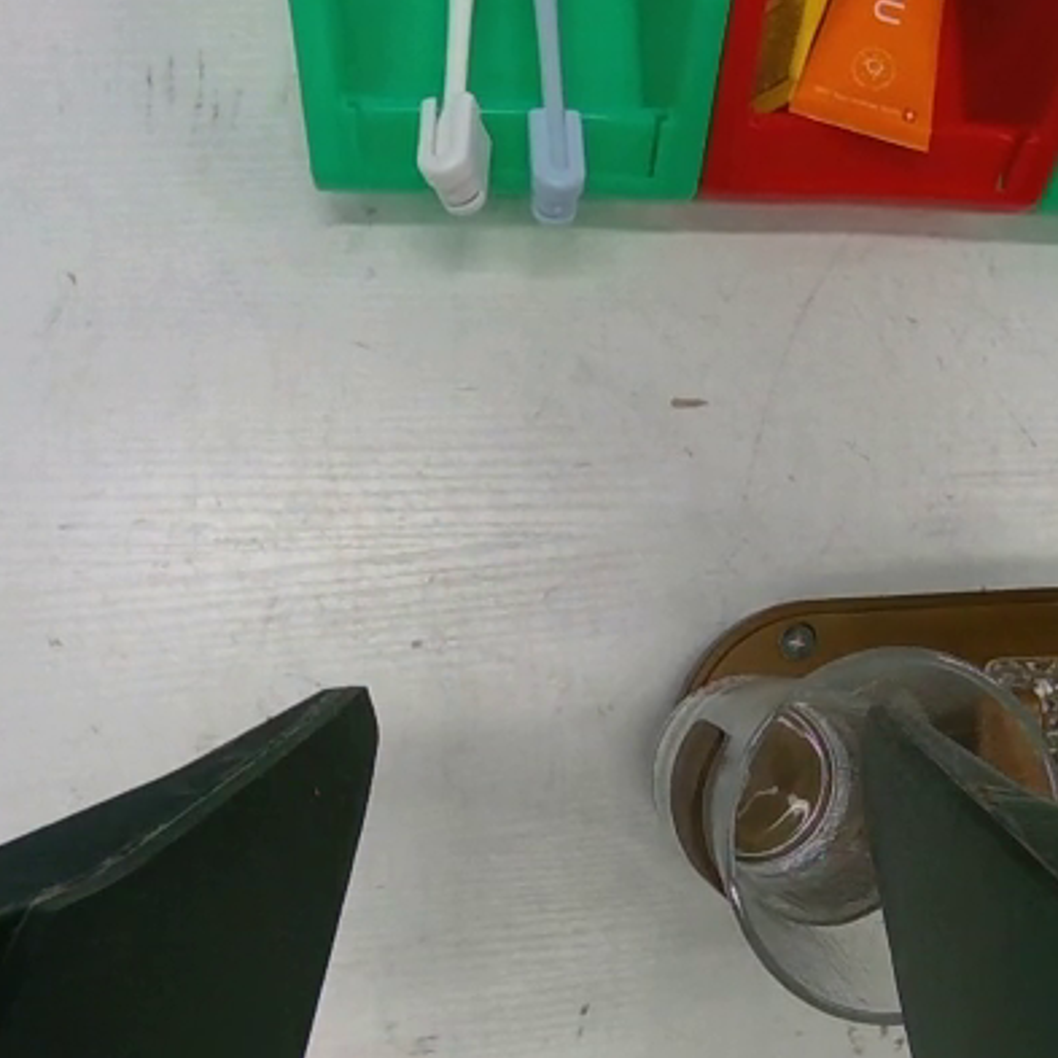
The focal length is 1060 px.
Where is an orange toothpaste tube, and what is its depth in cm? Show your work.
Pixel: (865, 82)
Endpoints: (818, 34), (939, 46)
Apparent span = √((939 − 818)² + (46 − 34)²) = 122 px
Actual span ≈ 3.9 cm
Distance from the camera = focal length × actual span / apparent span = 1060 × 3.9 / 122 = 33.9 cm
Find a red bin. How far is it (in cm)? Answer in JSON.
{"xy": [1035, 6], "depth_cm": 33.5}
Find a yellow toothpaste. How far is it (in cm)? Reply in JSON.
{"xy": [782, 68], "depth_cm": 33.4}
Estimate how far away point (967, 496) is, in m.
0.387
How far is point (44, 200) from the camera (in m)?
0.330
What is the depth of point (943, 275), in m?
0.388
